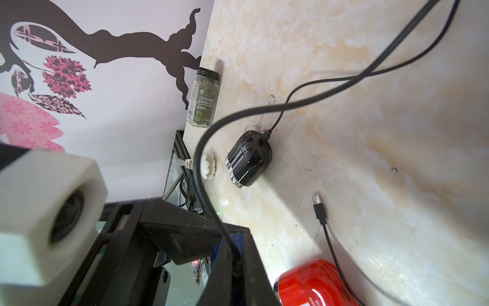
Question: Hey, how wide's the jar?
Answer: Roughly 0.053 m

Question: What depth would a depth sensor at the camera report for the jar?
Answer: Roughly 0.336 m

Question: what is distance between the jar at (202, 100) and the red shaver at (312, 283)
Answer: Roughly 0.301 m

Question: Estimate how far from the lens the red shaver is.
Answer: Roughly 0.140 m

